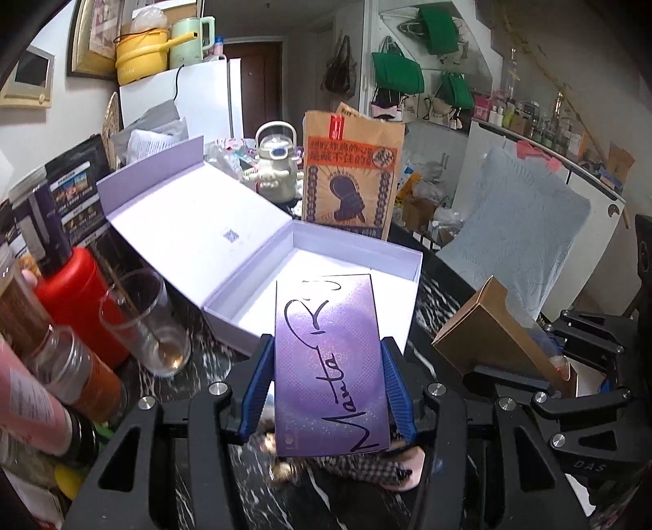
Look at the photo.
| the open lavender box at <412, 261> to pixel <395, 378> depth separation | 11 inches |
| depth of the purple box at <328, 367> | 4 inches |
| pixel <337, 176> depth estimate | 15 inches |
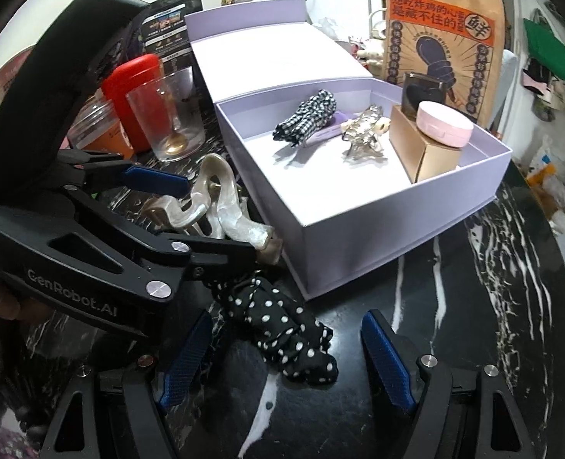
| depth of pixel <190, 134> | 10 inches |
| pixel <134, 71> depth estimate | 9 inches |
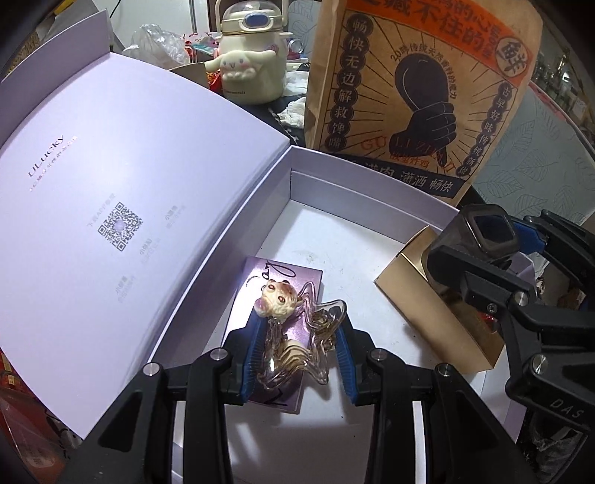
| depth of the cream cartoon-dog kettle at <251, 63> | 8 inches |
| pixel <184, 235> depth estimate | 4 inches |
